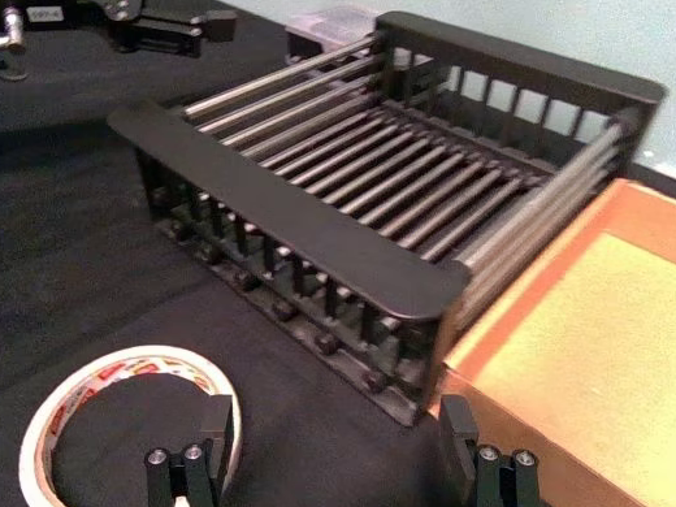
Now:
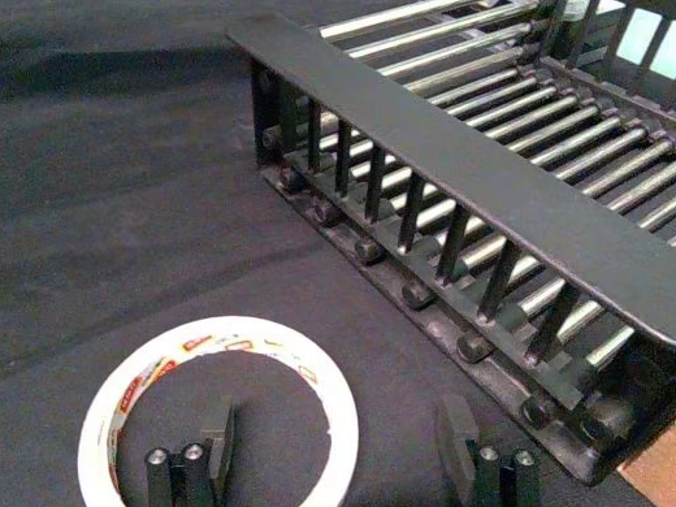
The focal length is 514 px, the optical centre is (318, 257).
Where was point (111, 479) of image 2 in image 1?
[49, 487]
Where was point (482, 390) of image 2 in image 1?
[337, 374]
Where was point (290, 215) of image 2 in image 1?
[182, 258]
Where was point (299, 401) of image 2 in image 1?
[196, 403]
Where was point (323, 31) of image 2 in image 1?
[190, 109]
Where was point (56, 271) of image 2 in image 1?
out of view
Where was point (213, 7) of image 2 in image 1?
[104, 76]
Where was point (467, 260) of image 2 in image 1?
[319, 277]
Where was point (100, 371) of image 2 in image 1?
[32, 407]
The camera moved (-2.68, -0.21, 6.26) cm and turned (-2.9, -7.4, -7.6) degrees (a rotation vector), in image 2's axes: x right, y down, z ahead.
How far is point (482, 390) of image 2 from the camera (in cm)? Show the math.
In image 1: (337, 374)
Lens distortion: small
Without the rotation = (337, 374) rotated by (2.9, 7.4, 7.6) degrees = (389, 354)
Parallax in x = 389 − 482 = -93 px
Pixels from centre = 389 − 318 = 71 px
Depth = (focal length × move right − pixels from centre × move ahead) / parallax = (514 × (-2.68) − 71 × 6.26) / (-93) = (-1377.52 − 444.46) / (-93) = -1821.98 / (-93) = 19.6 cm
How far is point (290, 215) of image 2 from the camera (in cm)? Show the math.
In image 1: (182, 258)
Lens distortion: small
Without the rotation = (182, 258) rotated by (2.9, 7.4, 7.6) degrees = (253, 219)
Parallax in x = 253 − 290 = -37 px
Pixels from centre = 253 − 318 = -65 px
Depth = (focal length × move right − pixels from centre × move ahead) / parallax = (514 × (-2.68) − (-65) × 6.26) / (-37) = (-1377.52 − (-406.9)) / (-37) = -970.62 / (-37) = 26.2 cm
